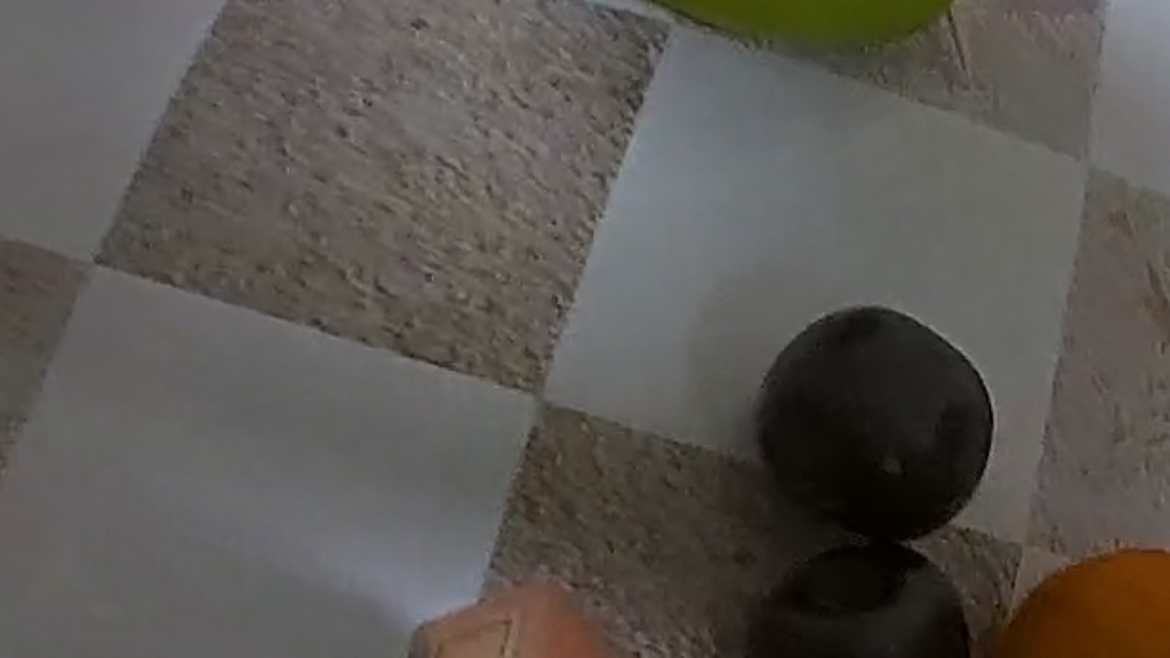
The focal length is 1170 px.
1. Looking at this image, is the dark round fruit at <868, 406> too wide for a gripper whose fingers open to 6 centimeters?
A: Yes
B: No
B
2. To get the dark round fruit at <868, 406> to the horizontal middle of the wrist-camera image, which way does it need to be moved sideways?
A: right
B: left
B
